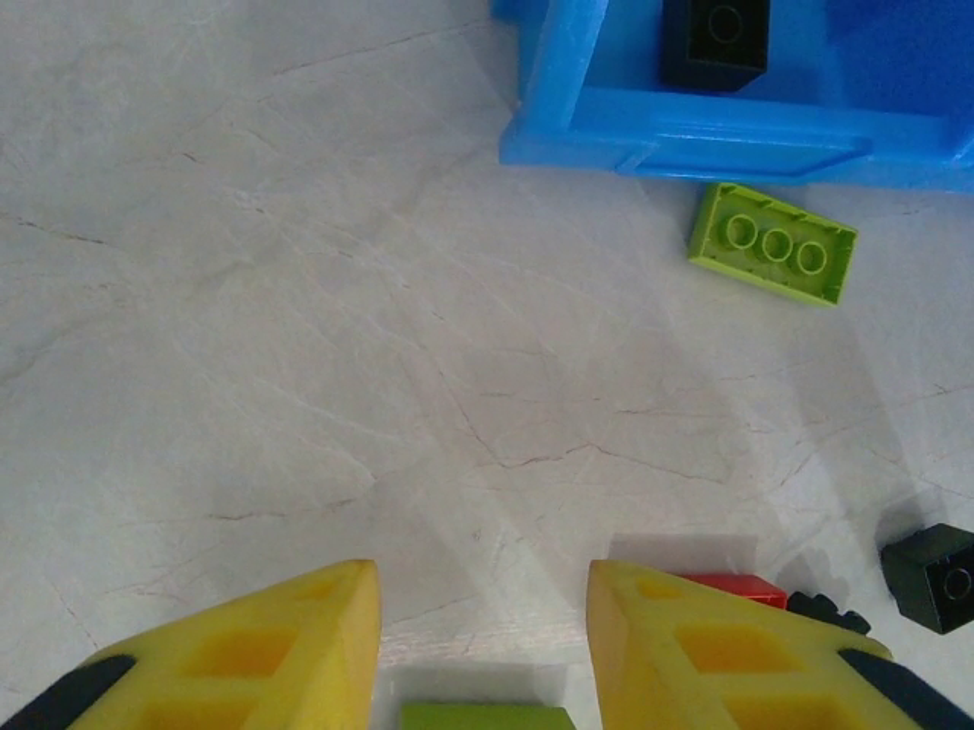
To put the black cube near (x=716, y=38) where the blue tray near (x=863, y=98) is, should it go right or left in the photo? Right.
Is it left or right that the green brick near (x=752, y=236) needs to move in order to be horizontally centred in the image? Left.
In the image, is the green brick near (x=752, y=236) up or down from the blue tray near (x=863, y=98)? Down.
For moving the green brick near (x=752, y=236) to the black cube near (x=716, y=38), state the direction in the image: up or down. Up.
